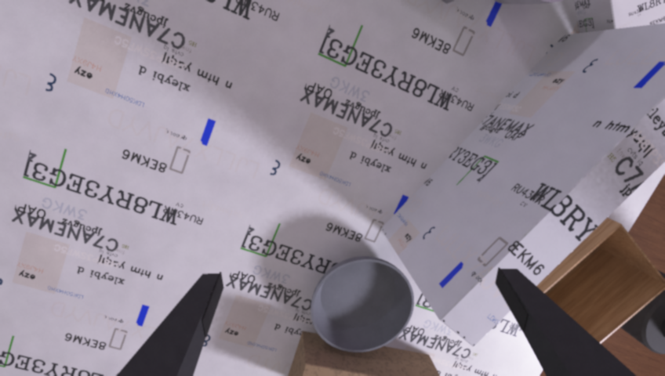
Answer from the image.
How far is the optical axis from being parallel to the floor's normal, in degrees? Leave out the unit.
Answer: 18
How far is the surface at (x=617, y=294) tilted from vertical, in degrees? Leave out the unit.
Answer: 0
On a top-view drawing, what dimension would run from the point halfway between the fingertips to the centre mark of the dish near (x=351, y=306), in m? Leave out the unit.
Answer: 0.17
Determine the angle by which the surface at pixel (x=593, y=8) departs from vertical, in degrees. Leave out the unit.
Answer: 0
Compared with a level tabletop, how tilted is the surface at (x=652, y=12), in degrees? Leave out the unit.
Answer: 0
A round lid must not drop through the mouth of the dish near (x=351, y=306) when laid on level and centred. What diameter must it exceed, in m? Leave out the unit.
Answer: 0.10
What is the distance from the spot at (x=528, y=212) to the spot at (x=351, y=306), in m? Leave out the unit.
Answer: 0.23
